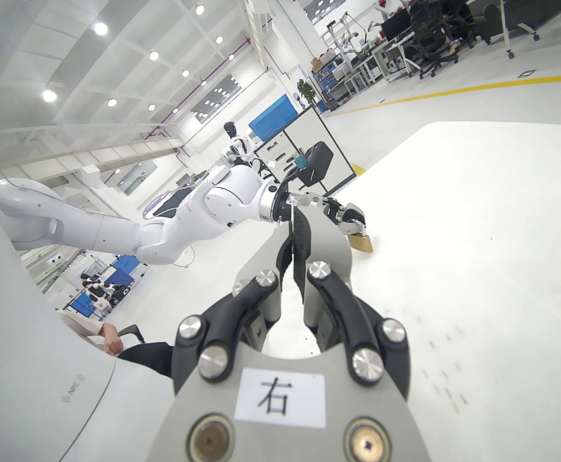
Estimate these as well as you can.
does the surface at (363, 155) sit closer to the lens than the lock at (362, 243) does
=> no
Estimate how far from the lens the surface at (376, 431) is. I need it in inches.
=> 1.7 in
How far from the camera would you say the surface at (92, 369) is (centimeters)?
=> 28.7 cm
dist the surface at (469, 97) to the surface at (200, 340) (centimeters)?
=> 293.3 cm
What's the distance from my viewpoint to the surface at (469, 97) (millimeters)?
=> 1941 mm
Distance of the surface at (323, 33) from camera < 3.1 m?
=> no
